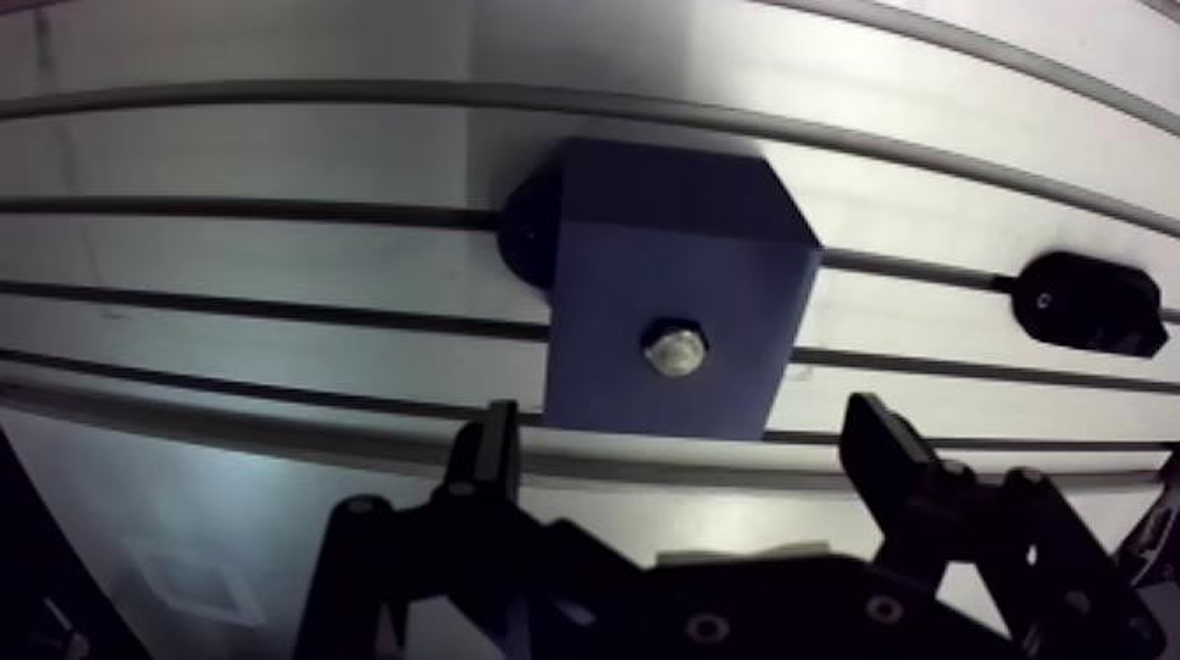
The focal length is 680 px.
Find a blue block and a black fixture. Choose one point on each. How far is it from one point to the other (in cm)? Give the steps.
Blue block: pixel (676, 308), depth ≈ 19.0 cm
Black fixture: pixel (1089, 302), depth ≈ 24.2 cm
Gap across the image ≈ 21.1 cm
Depth gap = 24.2 - 19.0 = 5.2 cm
Total distance = √(gap across the image² + depth gap²) = √(21.1² + 5.2²) = 21.7 cm
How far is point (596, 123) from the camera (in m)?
0.229
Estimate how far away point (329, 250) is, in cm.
26.2
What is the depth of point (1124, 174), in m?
0.221
